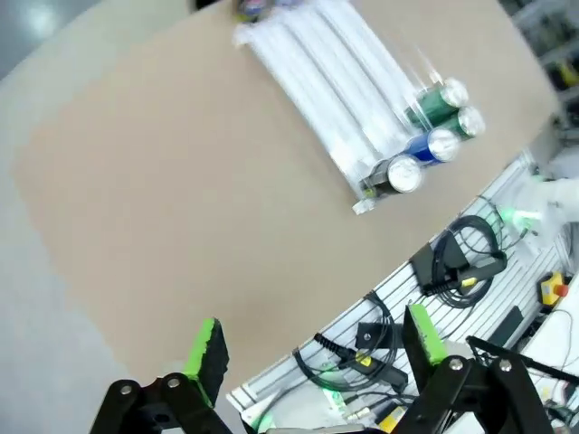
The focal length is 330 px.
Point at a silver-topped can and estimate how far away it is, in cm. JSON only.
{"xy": [396, 175], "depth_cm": 42.5}
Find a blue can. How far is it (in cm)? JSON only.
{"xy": [435, 146], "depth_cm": 41.7}
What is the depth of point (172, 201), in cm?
50.3
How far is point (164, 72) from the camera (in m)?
0.50
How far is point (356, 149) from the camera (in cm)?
54.0
